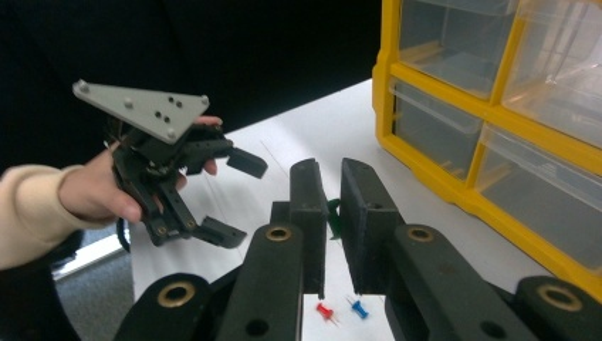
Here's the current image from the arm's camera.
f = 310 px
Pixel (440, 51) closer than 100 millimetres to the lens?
No.
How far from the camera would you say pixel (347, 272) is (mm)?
292 millimetres.
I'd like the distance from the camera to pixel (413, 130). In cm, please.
35.9 centimetres.
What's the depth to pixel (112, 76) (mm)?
992 millimetres.
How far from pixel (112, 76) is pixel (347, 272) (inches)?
40.8 inches.
